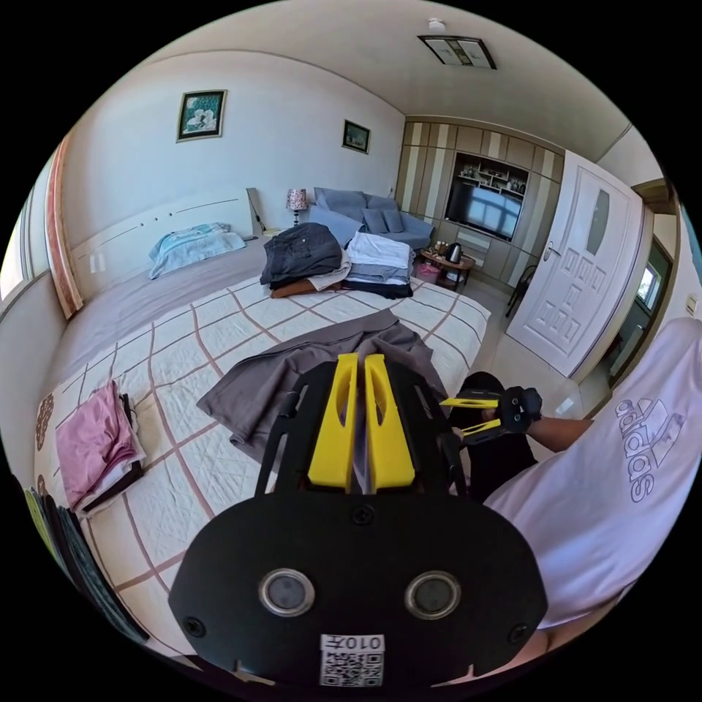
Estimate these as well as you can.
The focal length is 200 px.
> How far is the surface at (236, 385) away from the surface at (295, 282)?
1: 32.0 centimeters
2: 49.2 centimeters
2: 49.2 centimeters
> Quick one: depth of the surface at (236, 385)?
1: 87.1 centimeters
2: 22.6 centimeters
3: 44.4 centimeters
3: 44.4 centimeters
> Give me the depth of the surface at (367, 298).
1: 82.5 centimeters
2: 51.0 centimeters
3: 133.5 centimeters
1: 82.5 centimeters
> Looking from the camera, how much further away is the surface at (295, 282) than the surface at (458, 366)?
1: 25.8 centimeters
2: 18.1 centimeters
2: 18.1 centimeters
> Is the surface at (313, 330) in front of the surface at (414, 448), as seen from the camera?
1: No
2: Yes
1: No
> Depth estimate for the surface at (508, 264), please.
1: 756.4 centimeters
2: 462.6 centimeters
3: 282.9 centimeters
4: 173.0 centimeters
3: 282.9 centimeters
> How far is the surface at (414, 448) from the surface at (458, 366)?
1: 60.1 centimeters
2: 102.0 centimeters
3: 20.9 centimeters
4: 35.5 centimeters
1: 60.1 centimeters
